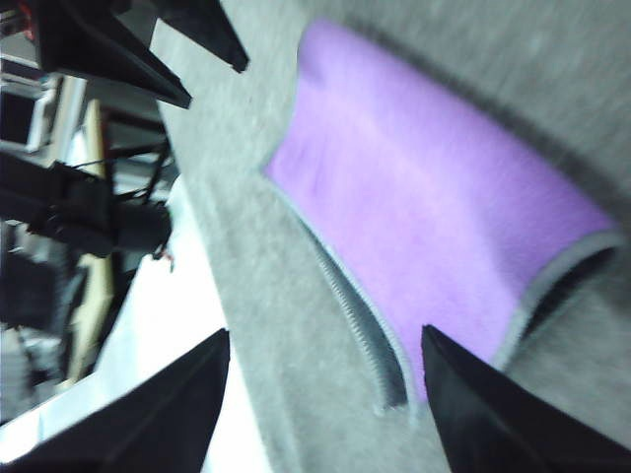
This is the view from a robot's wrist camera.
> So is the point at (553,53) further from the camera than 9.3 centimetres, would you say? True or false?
true
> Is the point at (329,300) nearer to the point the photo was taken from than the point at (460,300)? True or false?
false
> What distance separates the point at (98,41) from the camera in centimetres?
22.3 centimetres
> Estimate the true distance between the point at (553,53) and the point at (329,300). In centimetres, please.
17.6 centimetres
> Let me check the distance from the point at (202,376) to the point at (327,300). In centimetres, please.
18.3 centimetres
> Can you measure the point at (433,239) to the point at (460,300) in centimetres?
3.2 centimetres
